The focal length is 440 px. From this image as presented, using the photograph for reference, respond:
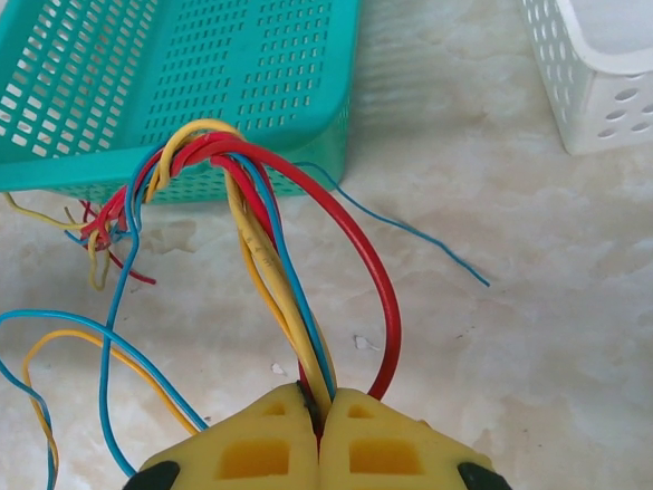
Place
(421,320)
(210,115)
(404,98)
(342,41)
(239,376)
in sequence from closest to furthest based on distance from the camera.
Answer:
(342,41), (421,320), (239,376), (404,98), (210,115)

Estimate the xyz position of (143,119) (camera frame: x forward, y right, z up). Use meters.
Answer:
(0.368, -0.155, 0.106)

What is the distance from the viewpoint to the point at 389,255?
0.843 ft

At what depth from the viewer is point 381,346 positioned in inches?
9.38

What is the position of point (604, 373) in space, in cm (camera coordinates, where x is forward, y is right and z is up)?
(20.1, 12.8, -5.9)

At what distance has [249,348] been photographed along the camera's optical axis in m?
0.26

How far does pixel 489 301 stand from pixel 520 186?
0.07m

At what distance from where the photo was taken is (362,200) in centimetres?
27.6

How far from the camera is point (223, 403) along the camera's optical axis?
254mm

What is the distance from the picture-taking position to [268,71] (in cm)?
34.2

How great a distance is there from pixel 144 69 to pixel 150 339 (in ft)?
0.80

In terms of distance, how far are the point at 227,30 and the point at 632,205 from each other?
330 mm

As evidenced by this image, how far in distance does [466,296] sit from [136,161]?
7.00 inches

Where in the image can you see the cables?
(260, 214)

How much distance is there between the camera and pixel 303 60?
0.33 m

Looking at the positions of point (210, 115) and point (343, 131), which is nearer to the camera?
point (343, 131)

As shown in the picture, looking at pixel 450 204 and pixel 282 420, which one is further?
pixel 450 204

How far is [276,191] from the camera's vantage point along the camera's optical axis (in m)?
0.28
